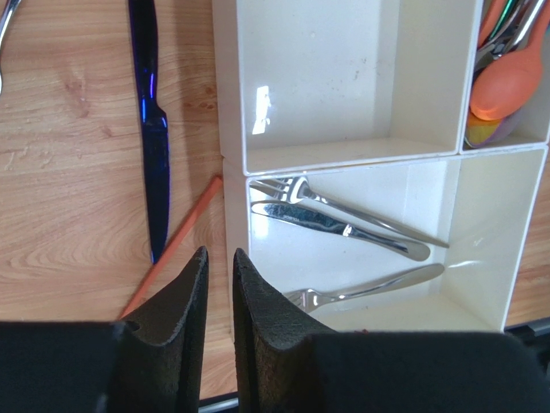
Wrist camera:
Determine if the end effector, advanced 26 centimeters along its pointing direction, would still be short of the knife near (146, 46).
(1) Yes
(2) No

2

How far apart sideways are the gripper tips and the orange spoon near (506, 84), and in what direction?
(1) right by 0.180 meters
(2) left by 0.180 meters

1

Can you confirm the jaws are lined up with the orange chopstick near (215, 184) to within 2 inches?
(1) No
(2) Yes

1

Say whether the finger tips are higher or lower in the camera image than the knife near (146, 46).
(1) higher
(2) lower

2

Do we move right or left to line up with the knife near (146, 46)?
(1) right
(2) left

2

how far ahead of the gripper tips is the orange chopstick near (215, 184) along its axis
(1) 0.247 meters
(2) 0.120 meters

2

